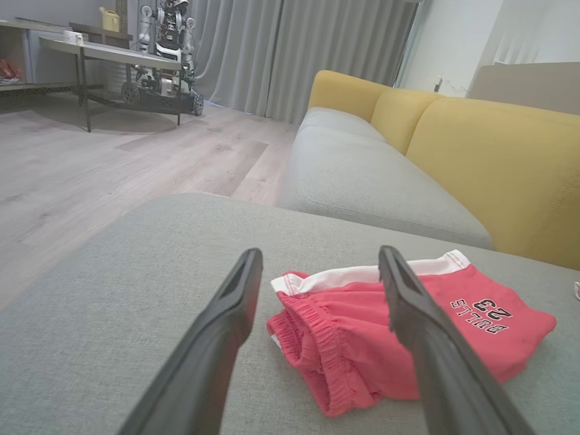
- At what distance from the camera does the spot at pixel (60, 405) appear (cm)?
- ~19.9 centimetres
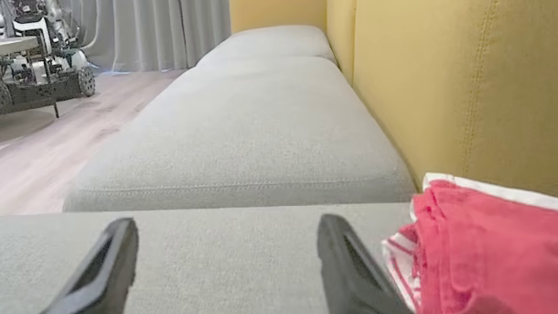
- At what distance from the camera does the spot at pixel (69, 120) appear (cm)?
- ~248.8 centimetres
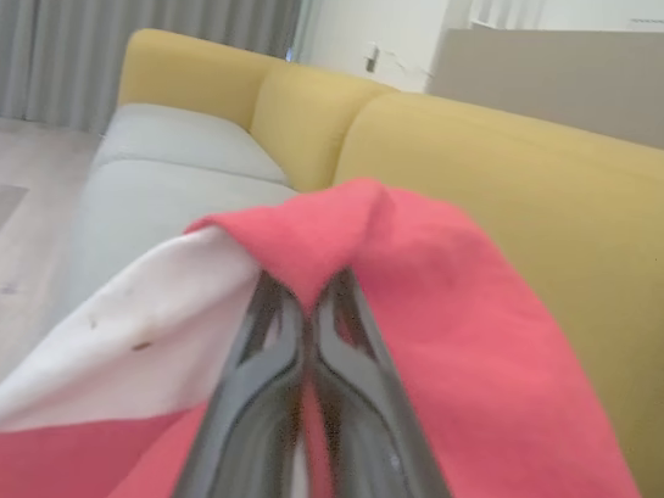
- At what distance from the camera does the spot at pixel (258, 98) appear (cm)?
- ~272.3 centimetres
